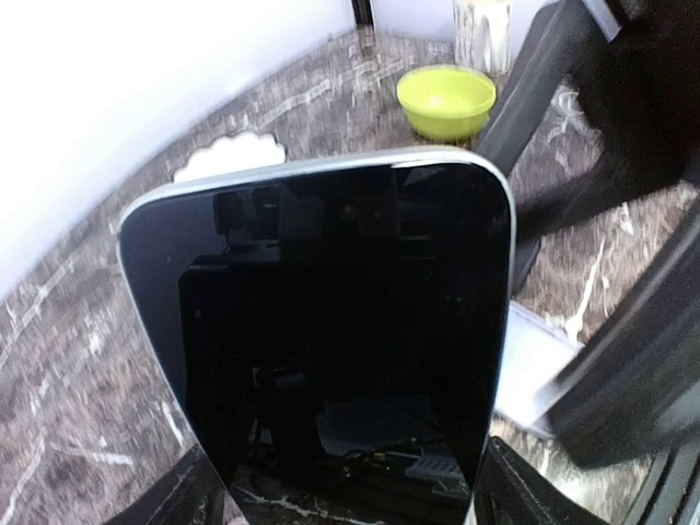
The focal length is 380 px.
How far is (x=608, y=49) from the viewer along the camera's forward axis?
72 millimetres

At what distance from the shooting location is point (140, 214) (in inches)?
2.20

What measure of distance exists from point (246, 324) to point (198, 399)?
2.3 cm

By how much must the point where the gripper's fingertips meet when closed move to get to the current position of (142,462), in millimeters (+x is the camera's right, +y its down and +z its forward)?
(-167, 110, 159)

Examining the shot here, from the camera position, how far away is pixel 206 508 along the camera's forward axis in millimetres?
71

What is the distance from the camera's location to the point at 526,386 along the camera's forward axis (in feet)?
0.78

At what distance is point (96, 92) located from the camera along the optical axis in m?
0.43

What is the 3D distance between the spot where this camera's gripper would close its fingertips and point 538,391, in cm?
20.1

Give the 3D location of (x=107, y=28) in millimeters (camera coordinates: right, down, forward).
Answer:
(-335, -338, 394)

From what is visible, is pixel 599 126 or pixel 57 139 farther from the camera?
pixel 57 139

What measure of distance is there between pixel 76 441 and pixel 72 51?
49.3cm

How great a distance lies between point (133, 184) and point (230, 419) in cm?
52.0

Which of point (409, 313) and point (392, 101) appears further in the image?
point (392, 101)

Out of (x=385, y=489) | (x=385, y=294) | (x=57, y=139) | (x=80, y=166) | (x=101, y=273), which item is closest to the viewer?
(x=385, y=294)

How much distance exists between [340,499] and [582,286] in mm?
280

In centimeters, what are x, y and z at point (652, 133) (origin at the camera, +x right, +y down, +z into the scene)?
(9.2, -3.8, 8.0)

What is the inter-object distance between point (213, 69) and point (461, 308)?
0.65 meters

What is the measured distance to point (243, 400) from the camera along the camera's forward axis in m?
0.07

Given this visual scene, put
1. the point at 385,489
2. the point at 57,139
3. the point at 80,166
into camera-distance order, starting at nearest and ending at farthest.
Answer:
the point at 385,489 < the point at 57,139 < the point at 80,166

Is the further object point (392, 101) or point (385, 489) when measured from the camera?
point (392, 101)

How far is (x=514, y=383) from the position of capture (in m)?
0.24

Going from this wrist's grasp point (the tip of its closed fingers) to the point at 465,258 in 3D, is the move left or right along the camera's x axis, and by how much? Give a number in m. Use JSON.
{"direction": "right", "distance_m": 0.018}

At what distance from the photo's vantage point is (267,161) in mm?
400

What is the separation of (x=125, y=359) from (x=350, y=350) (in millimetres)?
334

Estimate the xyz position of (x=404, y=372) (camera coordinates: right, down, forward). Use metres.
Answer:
(0.012, 0.020, 0.068)

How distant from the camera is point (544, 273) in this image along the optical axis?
286 millimetres

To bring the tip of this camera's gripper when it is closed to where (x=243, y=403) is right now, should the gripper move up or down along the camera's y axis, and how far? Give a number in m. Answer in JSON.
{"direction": "up", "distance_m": 0.026}
